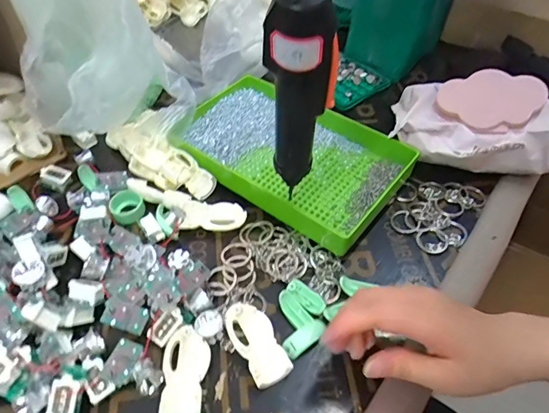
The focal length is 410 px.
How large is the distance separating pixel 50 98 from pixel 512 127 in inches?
19.13

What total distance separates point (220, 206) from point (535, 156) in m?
0.319

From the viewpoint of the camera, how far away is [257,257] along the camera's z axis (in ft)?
1.300

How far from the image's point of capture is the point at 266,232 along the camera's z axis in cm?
41.2

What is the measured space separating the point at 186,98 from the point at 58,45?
164 mm

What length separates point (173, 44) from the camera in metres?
0.677

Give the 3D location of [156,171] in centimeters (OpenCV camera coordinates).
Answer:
(-12.5, -3.7, 43.8)

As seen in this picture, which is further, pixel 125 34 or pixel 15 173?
pixel 15 173

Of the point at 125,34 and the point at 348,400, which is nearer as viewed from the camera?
the point at 348,400

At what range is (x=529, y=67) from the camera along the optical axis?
1.802 feet

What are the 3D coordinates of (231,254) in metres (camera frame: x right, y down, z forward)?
(-0.041, 0.046, 0.400)

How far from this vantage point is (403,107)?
501 millimetres

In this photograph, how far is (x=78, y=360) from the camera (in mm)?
316

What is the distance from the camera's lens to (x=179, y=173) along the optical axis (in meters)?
0.456

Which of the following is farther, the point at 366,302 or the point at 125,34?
the point at 125,34

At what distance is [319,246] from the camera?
398 millimetres

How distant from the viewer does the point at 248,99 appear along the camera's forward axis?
51.6 centimetres

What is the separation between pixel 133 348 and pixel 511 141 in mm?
407

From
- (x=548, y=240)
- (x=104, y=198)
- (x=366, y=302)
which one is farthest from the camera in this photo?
(x=548, y=240)

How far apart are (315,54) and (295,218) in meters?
0.184

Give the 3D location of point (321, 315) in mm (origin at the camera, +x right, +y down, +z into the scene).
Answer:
(40, 91, 348)

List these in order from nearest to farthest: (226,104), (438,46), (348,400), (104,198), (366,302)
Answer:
(366,302) → (348,400) → (104,198) → (226,104) → (438,46)

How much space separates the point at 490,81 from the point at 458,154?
9.8cm
